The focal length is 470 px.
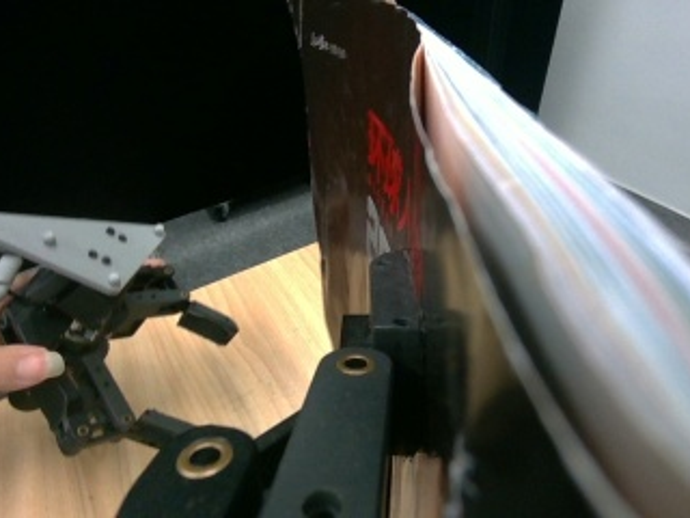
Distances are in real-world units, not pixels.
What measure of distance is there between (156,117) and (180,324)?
1.11 meters

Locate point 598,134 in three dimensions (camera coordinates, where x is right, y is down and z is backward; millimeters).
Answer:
(829, -406, -1472)

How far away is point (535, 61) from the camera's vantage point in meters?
1.33

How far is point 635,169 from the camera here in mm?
1411

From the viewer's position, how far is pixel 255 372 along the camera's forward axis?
15.28 inches

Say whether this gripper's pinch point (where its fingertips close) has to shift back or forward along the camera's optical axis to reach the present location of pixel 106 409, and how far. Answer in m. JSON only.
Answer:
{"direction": "forward", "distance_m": 0.155}

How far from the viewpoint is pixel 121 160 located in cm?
133.0

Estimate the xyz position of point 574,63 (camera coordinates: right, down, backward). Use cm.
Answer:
(73.5, -62.5, -144.4)

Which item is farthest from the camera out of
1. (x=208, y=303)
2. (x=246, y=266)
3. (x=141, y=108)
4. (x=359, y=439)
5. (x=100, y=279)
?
(x=246, y=266)

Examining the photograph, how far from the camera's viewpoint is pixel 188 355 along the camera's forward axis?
1.353 ft

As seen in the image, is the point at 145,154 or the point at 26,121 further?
the point at 145,154

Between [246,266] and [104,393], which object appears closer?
[104,393]

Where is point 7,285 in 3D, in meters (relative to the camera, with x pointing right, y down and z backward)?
(-0.176, 0.014, -0.256)

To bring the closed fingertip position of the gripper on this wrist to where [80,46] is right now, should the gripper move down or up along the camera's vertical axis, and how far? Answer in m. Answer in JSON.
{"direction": "up", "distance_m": 0.498}

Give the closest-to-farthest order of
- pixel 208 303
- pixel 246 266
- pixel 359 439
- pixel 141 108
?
pixel 359 439 → pixel 208 303 → pixel 141 108 → pixel 246 266

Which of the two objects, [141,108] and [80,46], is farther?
[141,108]

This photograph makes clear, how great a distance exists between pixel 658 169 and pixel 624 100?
23.3 cm

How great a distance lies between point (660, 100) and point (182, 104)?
1346 mm

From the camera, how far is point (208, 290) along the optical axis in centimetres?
47.8

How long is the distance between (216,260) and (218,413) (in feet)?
4.05

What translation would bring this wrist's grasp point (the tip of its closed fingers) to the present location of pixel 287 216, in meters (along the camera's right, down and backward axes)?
(-0.220, -0.159, -1.610)

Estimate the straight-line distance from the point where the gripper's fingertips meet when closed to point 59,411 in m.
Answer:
0.23

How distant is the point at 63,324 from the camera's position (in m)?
0.27

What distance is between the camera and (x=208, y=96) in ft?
4.42

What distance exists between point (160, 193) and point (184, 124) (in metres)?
0.23

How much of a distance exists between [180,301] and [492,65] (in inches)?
52.19

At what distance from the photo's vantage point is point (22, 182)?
1.23m
